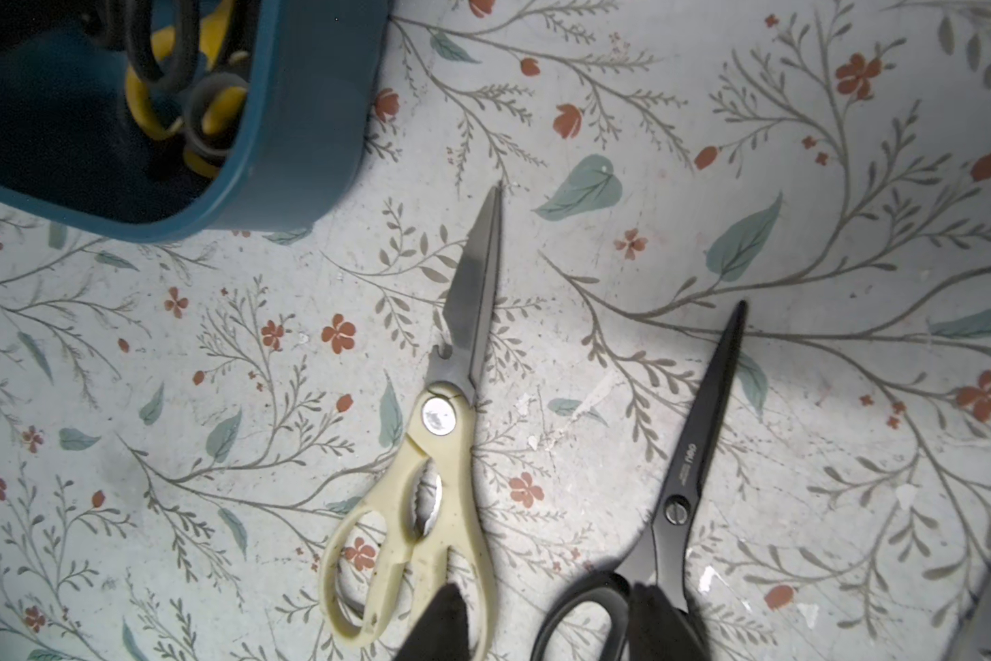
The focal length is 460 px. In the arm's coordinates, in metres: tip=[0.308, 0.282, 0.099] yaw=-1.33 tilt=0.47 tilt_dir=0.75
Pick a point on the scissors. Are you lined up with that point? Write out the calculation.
Scissors: at (439, 431)
Spot straight below the gripper: (610, 470)
Offset right in the picture ~ -0.068 m
Offset up in the picture ~ 0.014 m
Picture right, in the arm's axes = (cos(yaw), sin(yaw)) = (cos(-1.33), sin(-1.33)) = (0.238, -0.971)
Picture up, in the arm's axes = (-sin(yaw), cos(yaw)) = (0.971, 0.238)
Move = offset right * picture right + offset up * picture up = -0.068 * (0.238, -0.971) + 0.014 * (0.971, 0.238) = (-0.003, 0.069) m
Goal = tip + move = (0.308, 0.282) + (-0.003, 0.069) = (0.305, 0.351) m
Length of the move = sqrt((-0.003)**2 + 0.069**2) = 0.069 m
Lined up (within 0.02 m)? 0.069 >= 0.02, so no
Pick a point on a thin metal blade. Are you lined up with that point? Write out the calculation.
Thin metal blade: at (471, 294)
Spot straight below the gripper: (610, 470)
Offset right in the picture ~ -0.056 m
Offset up in the picture ~ 0.065 m
Picture right, in the arm's axes = (cos(yaw), sin(yaw)) = (cos(-1.33), sin(-1.33)) = (0.238, -0.971)
Picture up, in the arm's axes = (-sin(yaw), cos(yaw)) = (0.971, 0.238)
Move = offset right * picture right + offset up * picture up = -0.056 * (0.238, -0.971) + 0.065 * (0.971, 0.238) = (0.050, 0.070) m
Goal = tip + move = (0.308, 0.282) + (0.050, 0.070) = (0.358, 0.352) m
Length of the move = sqrt(0.050**2 + 0.070**2) = 0.086 m
Lined up (within 0.02 m)? 0.086 >= 0.02, so no
